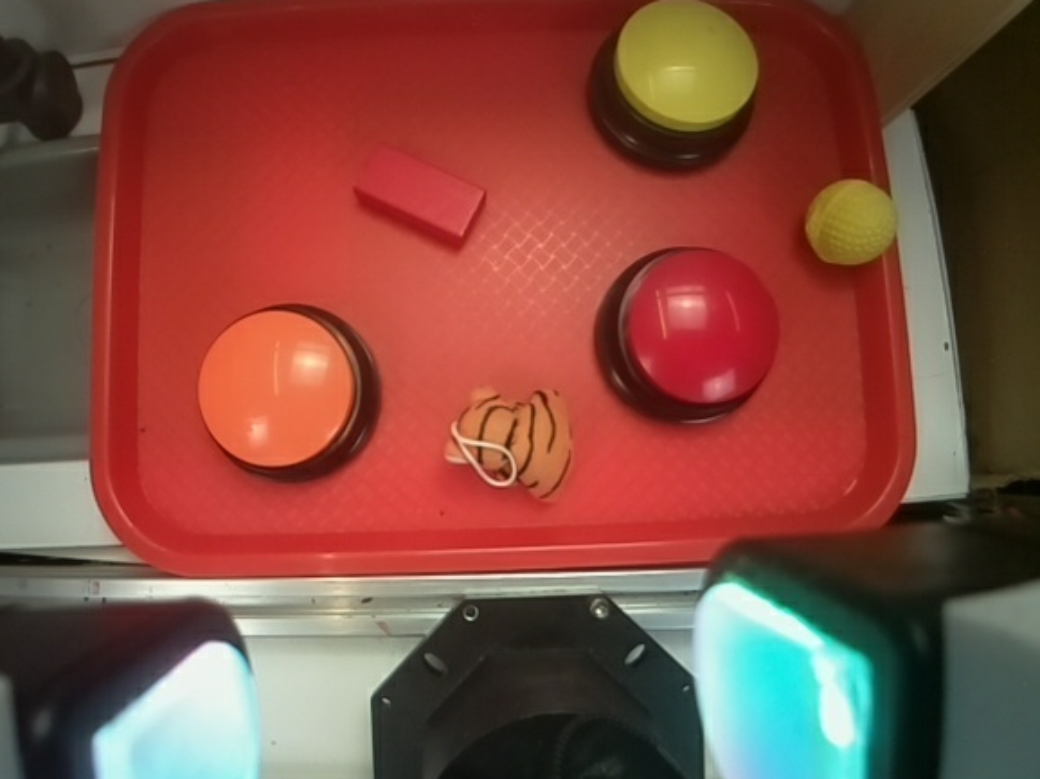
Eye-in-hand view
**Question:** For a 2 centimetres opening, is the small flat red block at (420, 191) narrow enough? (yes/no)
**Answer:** no

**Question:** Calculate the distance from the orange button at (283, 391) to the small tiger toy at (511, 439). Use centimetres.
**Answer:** 10.4

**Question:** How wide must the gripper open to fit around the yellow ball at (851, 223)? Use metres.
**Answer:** 0.043

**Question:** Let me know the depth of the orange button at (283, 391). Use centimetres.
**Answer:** 26.5

